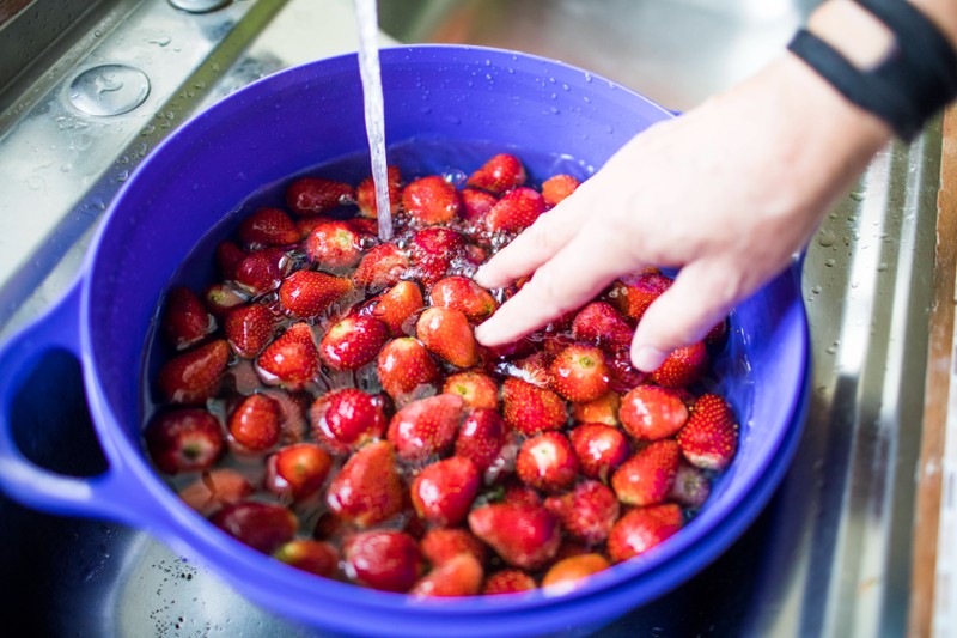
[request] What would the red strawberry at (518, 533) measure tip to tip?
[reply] 0.037 m.
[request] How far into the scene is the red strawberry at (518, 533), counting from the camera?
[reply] 0.459 m.
